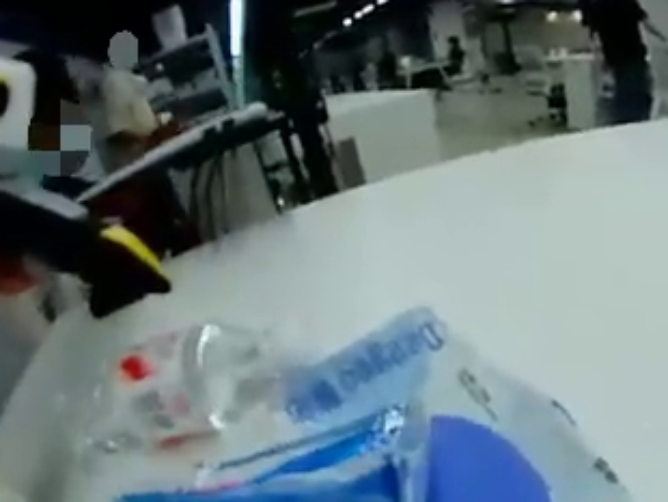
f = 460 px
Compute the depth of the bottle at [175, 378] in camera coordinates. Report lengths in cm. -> ~22.4 cm.
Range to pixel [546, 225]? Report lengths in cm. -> ~36.8 cm.
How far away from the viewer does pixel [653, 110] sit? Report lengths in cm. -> ~215.0 cm.
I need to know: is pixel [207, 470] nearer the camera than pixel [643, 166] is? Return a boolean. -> True
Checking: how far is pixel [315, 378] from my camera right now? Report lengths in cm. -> ~22.8 cm.
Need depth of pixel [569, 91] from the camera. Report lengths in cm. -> ~365.1 cm.
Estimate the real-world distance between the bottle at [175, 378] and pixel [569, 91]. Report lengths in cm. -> ~439.0 cm.
